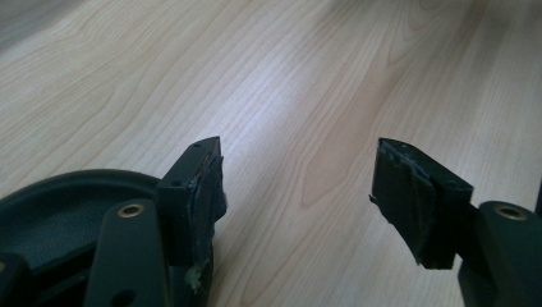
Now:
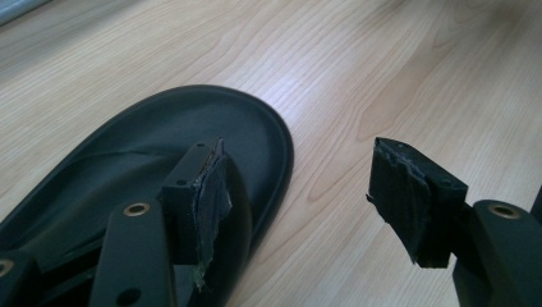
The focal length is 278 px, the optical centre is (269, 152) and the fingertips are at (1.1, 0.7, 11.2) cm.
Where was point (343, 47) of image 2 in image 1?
[286, 71]
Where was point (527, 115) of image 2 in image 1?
[504, 135]
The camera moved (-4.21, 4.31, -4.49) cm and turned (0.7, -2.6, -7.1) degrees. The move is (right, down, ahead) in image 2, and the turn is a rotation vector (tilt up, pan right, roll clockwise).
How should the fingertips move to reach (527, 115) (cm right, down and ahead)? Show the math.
Match in image 1: (504, 135)
Lens distortion: small
Without the rotation = (504, 135) rotated by (-0.7, 2.6, 7.1) degrees = (527, 169)
Shift in y = 169 - 115 = 54 px
Pixels from centre = 169 - 152 = 17 px
Depth = (focal length × move down - pixels from centre × move ahead) / shift = (278 × 4.31 - 17 × (-4.49)) / 54 = (1198.18 - (-76.33)) / 54 = 1274.51 / 54 = 23.6 cm
Right of the camera ≈ 22.1 cm
Down from the camera ≈ -3.2 cm
From the fingertips = (right, down, depth) - fingertips = (22.1, -3.2, 23.6) - (1.1, 0.7, 11.2) = (21.0, -3.9, 12.4) cm
Would the fingertips close on that exact spot? no
